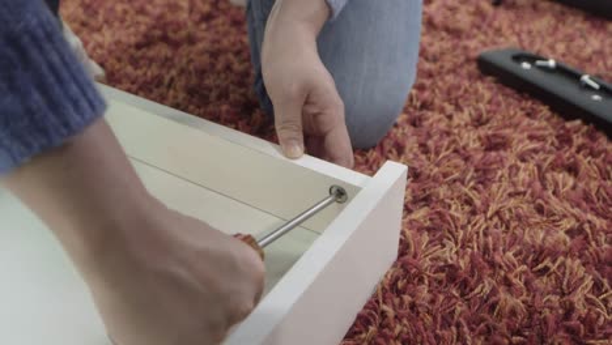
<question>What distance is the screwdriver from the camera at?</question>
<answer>30.7in</answer>
